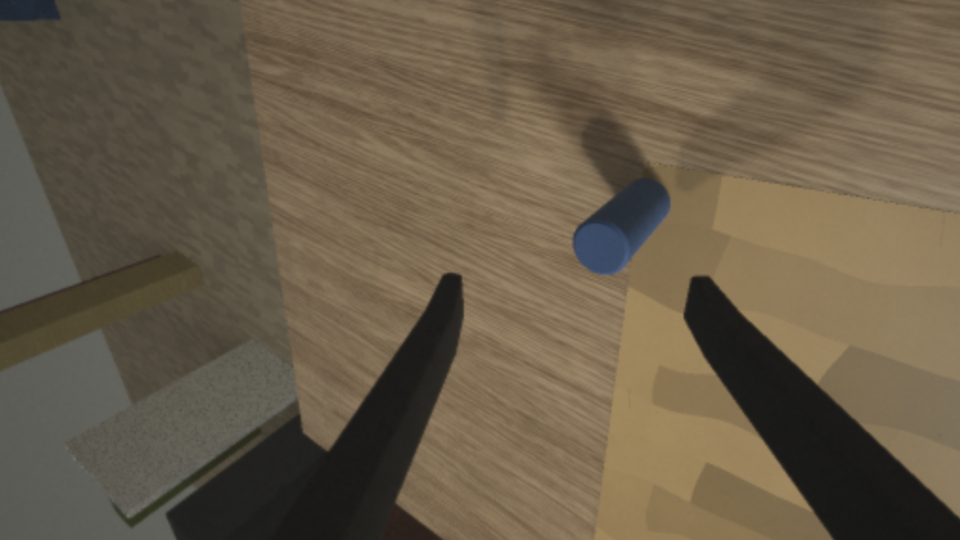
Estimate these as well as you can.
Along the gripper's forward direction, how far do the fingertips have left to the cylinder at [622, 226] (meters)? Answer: about 0.020m
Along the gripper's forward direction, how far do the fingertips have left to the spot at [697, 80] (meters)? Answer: about 0.061m
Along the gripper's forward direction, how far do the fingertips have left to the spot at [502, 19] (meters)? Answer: about 0.105m
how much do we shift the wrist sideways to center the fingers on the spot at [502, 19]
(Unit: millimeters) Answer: left by 26mm
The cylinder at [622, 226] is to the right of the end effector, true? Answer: yes
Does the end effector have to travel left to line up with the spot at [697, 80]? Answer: no
